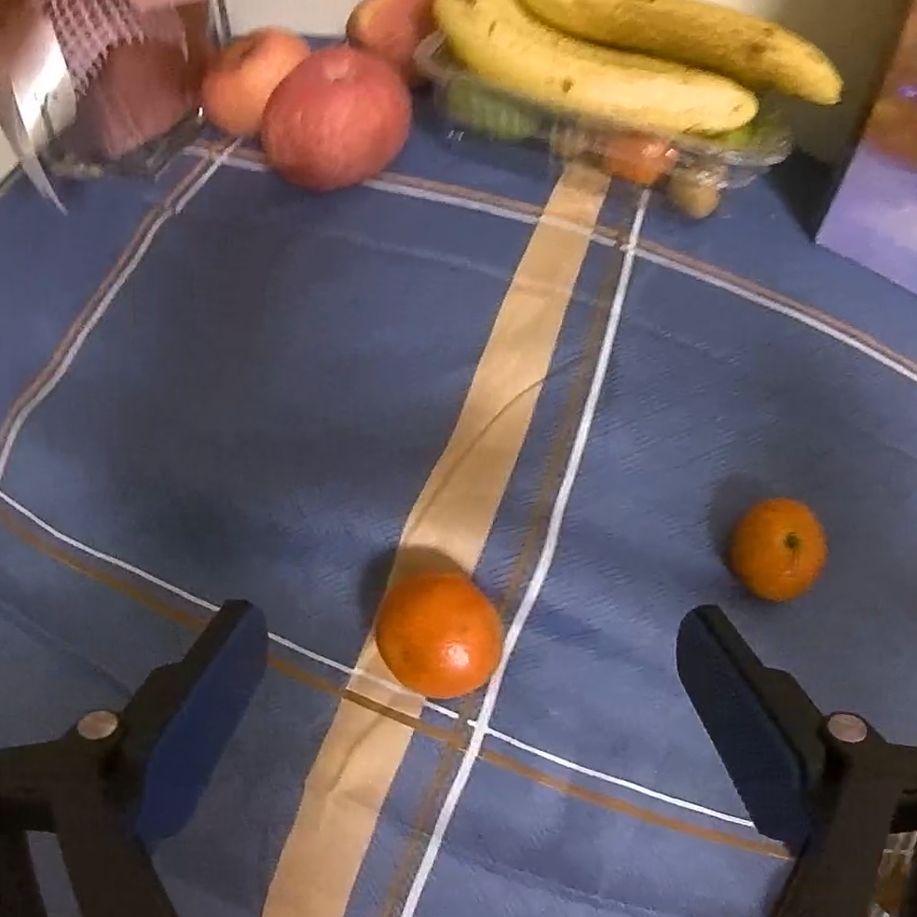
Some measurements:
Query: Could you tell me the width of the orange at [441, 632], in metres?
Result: 0.037 metres.
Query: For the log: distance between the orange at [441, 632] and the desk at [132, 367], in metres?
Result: 0.177 metres.
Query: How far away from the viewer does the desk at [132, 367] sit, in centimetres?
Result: 22.0 centimetres.
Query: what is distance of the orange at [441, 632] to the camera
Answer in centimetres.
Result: 15.4 centimetres.
